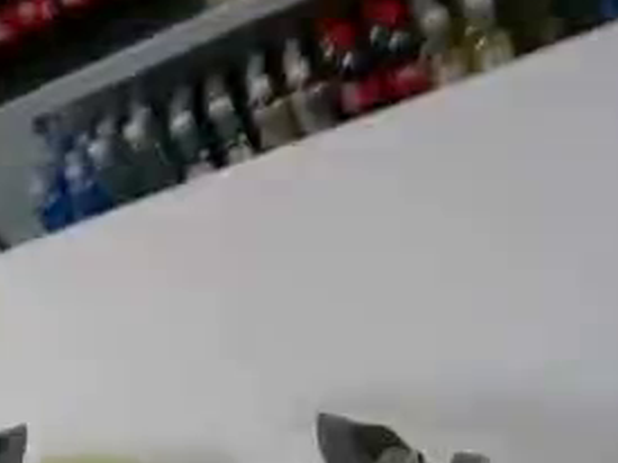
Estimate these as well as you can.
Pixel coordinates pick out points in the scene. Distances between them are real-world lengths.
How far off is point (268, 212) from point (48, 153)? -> Approximately 1.094 m.
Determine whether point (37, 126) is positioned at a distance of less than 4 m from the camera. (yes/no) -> yes
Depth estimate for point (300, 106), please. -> 1.264 m, roughly.
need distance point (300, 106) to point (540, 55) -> Roughly 0.775 m.
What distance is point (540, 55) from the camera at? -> That's 0.512 m.
